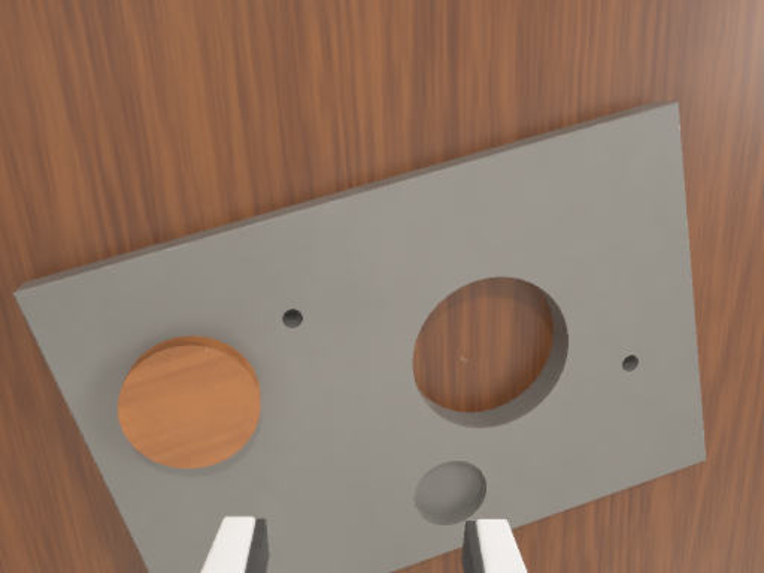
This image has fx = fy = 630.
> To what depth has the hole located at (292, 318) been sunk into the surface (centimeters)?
0.8 cm
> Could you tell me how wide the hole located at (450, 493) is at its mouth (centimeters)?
2.2 cm
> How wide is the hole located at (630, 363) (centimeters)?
0.5 cm
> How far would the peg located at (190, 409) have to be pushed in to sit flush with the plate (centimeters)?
0.6 cm
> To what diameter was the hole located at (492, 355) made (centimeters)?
4.6 cm
